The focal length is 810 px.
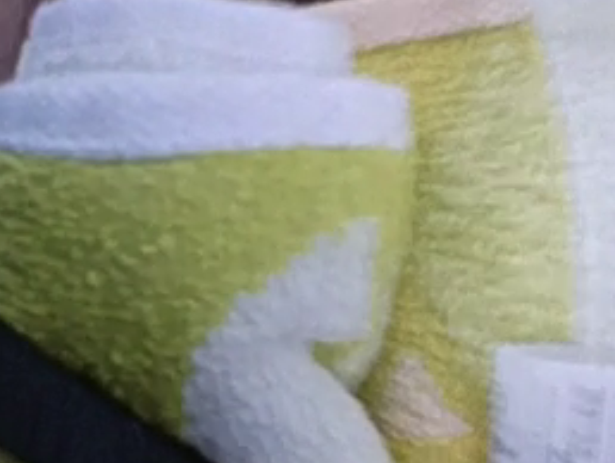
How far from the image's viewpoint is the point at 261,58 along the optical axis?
84mm

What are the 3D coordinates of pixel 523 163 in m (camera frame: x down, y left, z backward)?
(-0.008, -0.025, -0.092)

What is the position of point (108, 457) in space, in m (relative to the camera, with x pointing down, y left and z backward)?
(0.021, 0.019, -0.073)

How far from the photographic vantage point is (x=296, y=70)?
0.09m

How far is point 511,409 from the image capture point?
0.299 ft

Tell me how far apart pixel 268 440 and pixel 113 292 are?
0.88 inches

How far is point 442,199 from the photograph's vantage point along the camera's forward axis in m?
0.10

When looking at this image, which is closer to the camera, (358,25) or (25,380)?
(25,380)

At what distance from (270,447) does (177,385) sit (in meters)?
0.01

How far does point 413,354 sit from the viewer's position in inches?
3.75

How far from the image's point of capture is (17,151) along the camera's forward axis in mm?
82

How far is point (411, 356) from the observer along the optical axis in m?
0.10

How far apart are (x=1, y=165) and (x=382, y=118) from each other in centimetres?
4.2

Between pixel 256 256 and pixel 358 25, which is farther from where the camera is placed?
pixel 358 25

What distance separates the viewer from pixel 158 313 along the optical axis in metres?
0.08

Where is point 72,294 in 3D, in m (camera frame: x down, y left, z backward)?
(0.006, 0.024, -0.081)

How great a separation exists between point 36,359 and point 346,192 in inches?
1.43

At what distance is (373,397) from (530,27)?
1.92 inches

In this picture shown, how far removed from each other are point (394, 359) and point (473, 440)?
0.045 feet

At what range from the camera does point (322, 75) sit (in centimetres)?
8.7
